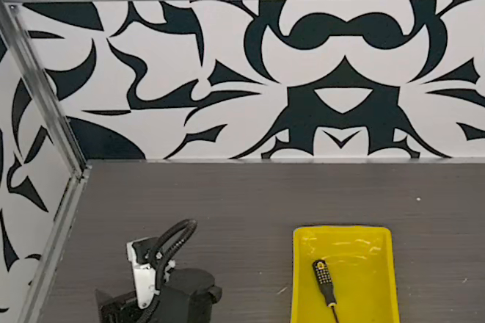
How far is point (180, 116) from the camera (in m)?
1.194
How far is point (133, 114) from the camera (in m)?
1.186
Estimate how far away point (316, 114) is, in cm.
118.2
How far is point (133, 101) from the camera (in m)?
1.161
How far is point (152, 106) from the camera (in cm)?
117.7
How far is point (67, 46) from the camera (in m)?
1.056
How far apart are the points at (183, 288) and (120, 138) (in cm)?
67.9
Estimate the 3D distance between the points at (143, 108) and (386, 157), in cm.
54.4
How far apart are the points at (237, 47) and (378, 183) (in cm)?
42.6
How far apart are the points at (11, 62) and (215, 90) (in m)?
0.378
